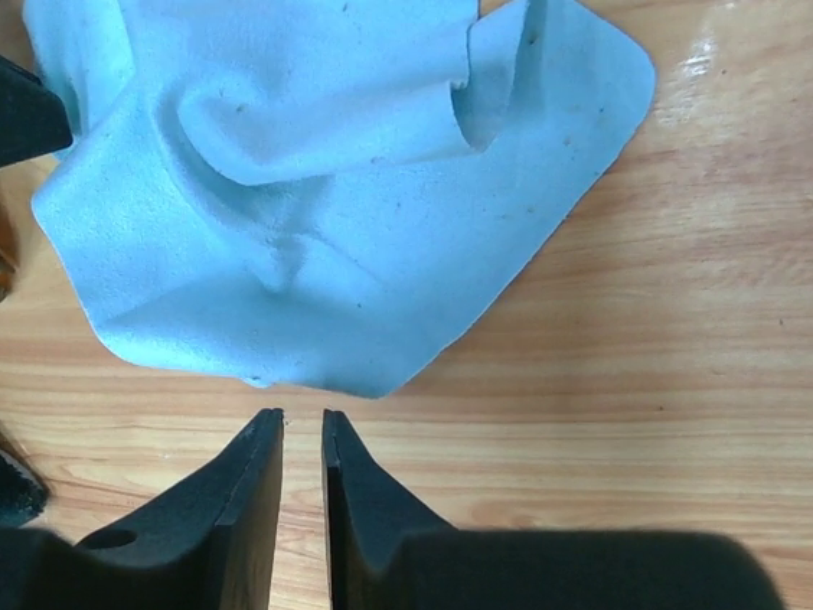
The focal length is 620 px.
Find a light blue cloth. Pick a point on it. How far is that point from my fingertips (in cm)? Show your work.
Where the fingertips would meet: pixel (301, 424), depth ~ 14.9 cm
Light blue cloth: pixel (338, 155), depth ~ 12.3 cm
Ahead = object depth - fingertip depth = 12.3 - 14.9 = -2.6 cm
Right of the fingertips ~ 0.8 cm
Down from the fingertips ~ -5.7 cm
Total distance = sqrt(ahead**2 + right**2 + down**2) = sqrt((-2.6)**2 + 0.8**2 + (-5.7)**2) = 6.3 cm
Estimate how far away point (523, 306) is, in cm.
13.8
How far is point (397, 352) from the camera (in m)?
0.143
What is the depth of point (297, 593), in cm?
21.2
